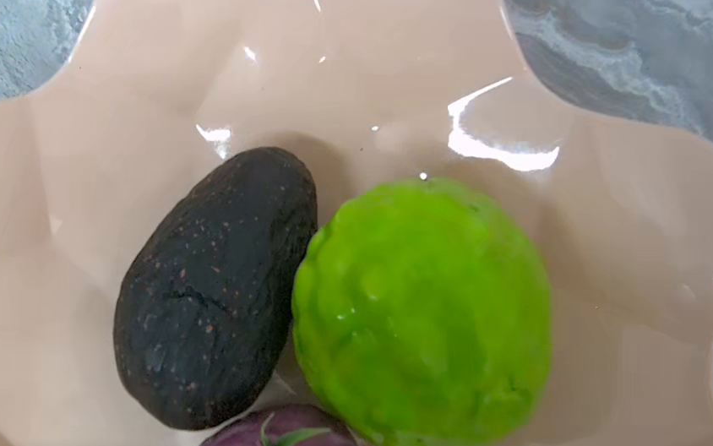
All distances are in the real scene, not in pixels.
Between the spot at pixel (29, 249) and the spot at pixel (400, 309), how far is it?
Answer: About 12.4 centimeters, straight-line.
In terms of distance from the camera, does the spot at pixel (612, 69) exceed the spot at pixel (400, 309)? Answer yes or no.
Answer: yes
How far does the spot at pixel (490, 14) lie from the point of view of this shot?
Answer: Roughly 19.6 centimeters from the viewpoint.
Depth to the spot at pixel (480, 333), please.
Answer: It's roughly 14.9 centimeters from the lens.
